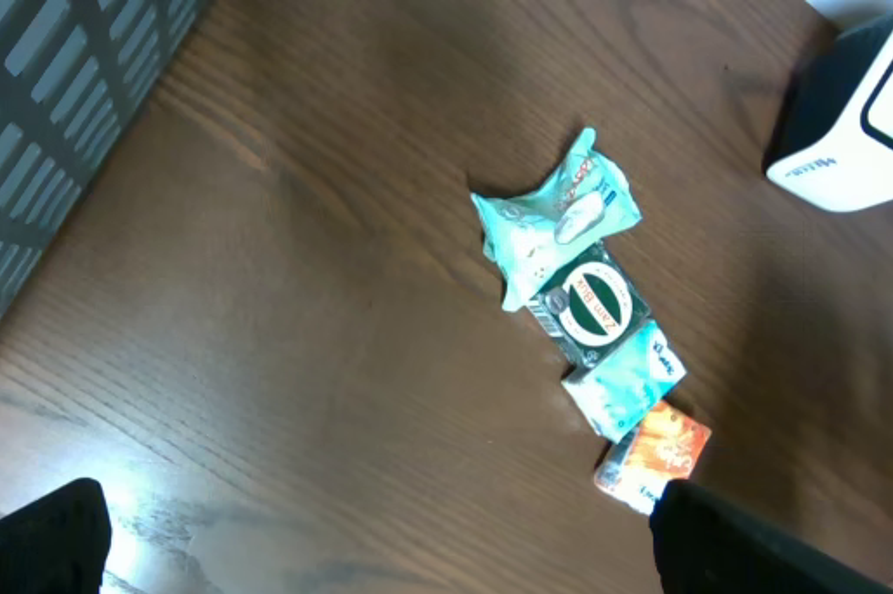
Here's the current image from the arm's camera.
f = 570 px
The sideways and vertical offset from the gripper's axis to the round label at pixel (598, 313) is 14.8 centimetres right and 9.3 centimetres down.
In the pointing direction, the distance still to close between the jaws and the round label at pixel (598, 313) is 26.8 centimetres.
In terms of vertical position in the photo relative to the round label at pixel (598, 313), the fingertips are further down.
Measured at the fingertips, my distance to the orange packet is 35.1 centimetres.
